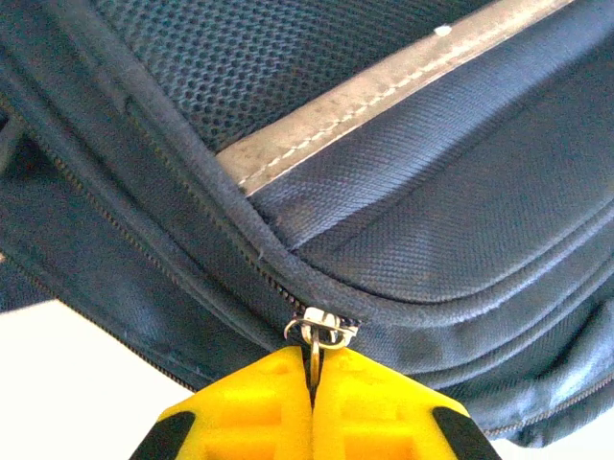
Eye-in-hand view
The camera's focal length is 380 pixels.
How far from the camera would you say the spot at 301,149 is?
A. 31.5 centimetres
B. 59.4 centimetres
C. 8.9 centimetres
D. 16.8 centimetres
C
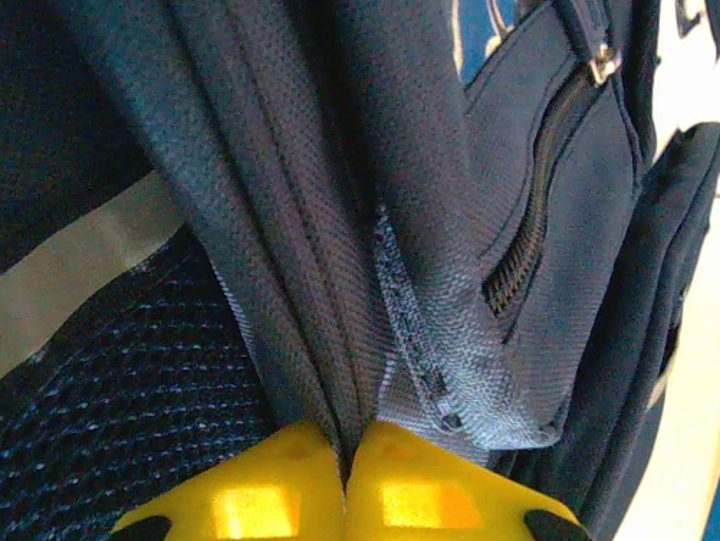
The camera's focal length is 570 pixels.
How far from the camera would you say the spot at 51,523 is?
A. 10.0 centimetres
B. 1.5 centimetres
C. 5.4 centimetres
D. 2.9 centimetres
A
